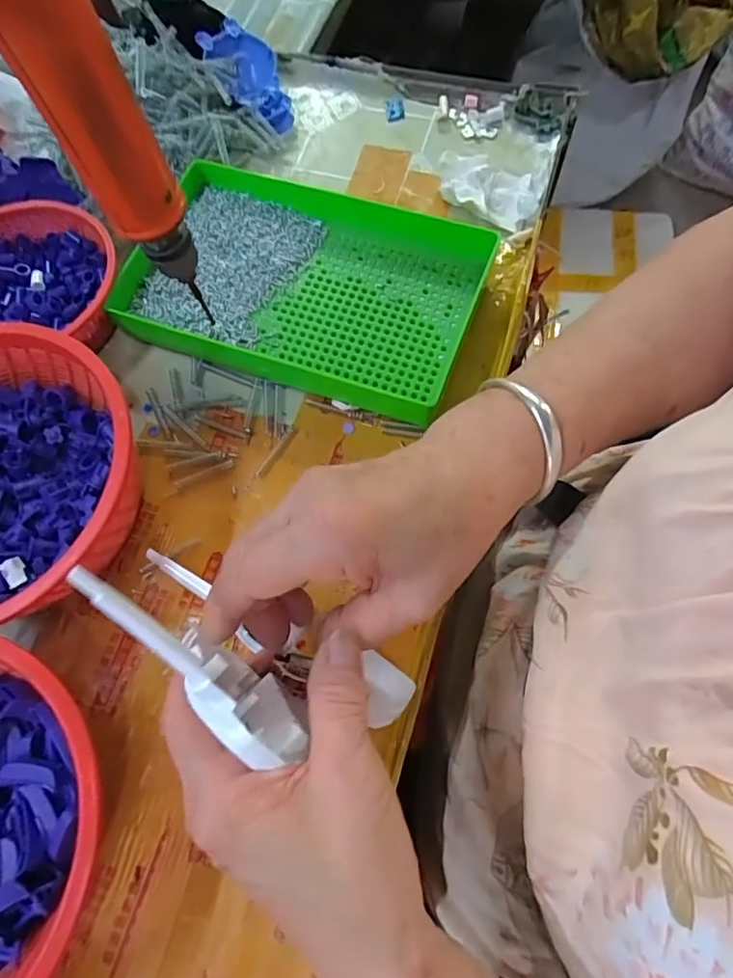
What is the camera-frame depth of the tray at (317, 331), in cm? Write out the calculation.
Edge pixels: (132, 252), (458, 353)
Actual size across the view ≈ 23.9 cm
Size in the image = √((458 - 132)² + (353 - 252)²) = 341 px
Focal length ≈ 550 px
Distance = focal length × actual size / size in the image = 550 × 23.9 / 341 = 38.5 cm
